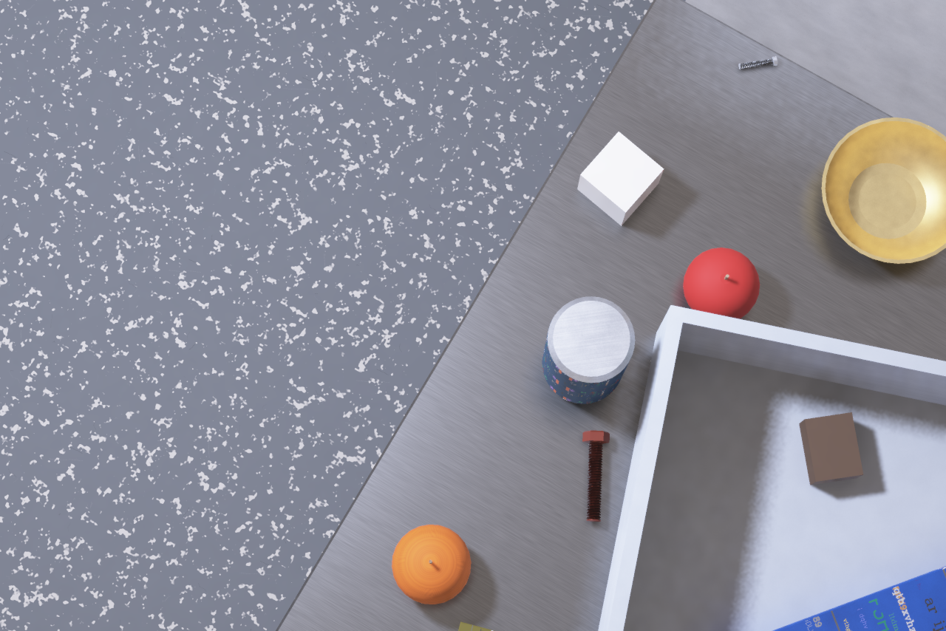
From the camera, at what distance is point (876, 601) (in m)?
1.548

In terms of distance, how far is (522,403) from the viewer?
1.605 m

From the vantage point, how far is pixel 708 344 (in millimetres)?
1559

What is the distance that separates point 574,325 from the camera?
1.492 meters

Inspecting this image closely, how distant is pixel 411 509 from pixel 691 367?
0.831 feet

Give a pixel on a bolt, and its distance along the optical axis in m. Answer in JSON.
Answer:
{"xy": [595, 471], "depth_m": 1.580}

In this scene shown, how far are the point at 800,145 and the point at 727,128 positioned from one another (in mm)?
61

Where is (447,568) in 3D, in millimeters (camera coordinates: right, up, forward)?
(-20, -194, 1526)

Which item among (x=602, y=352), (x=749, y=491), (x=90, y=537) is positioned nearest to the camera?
(x=602, y=352)

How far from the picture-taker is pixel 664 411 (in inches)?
58.36

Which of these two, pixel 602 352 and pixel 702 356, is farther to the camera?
pixel 702 356

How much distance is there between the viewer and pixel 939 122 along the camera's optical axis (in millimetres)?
2013

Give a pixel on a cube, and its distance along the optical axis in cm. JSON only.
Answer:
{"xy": [619, 178], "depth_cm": 159.0}

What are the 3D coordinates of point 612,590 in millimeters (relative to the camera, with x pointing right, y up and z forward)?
(105, -207, 1494)

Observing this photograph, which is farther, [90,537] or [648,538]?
[90,537]

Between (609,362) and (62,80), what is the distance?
1.100 meters

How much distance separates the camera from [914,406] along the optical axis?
160.1 cm

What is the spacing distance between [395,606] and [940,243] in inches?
20.64

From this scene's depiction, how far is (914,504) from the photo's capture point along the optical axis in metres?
1.587
